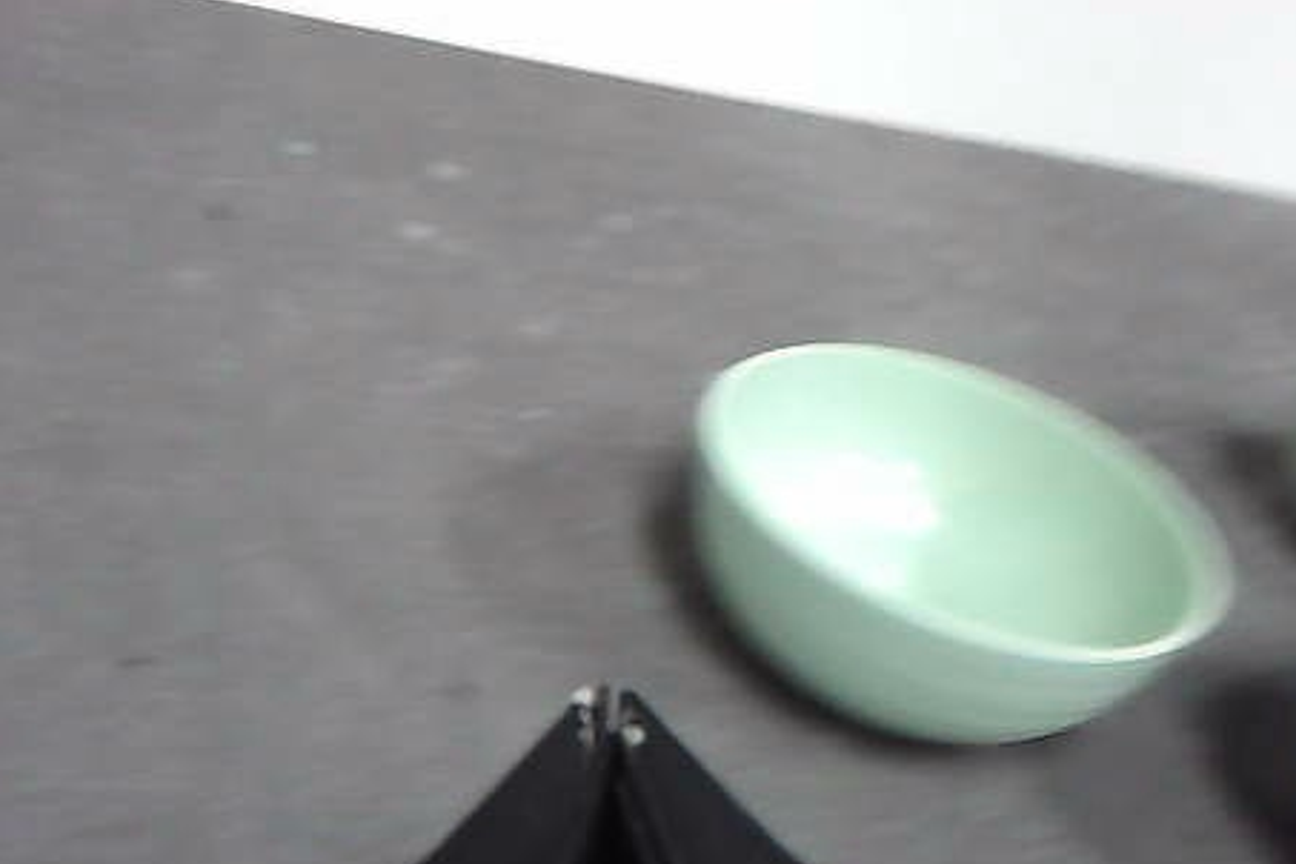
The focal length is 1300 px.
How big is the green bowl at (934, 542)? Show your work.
Real span ~ 12.6 cm
Edges: (696, 478), (1205, 631)
Span in pixels = sqrt((1205 - 696)**2 + (631 - 478)**2) = 531 px
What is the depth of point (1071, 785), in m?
0.342
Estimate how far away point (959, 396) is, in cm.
40.2
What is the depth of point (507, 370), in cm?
44.9
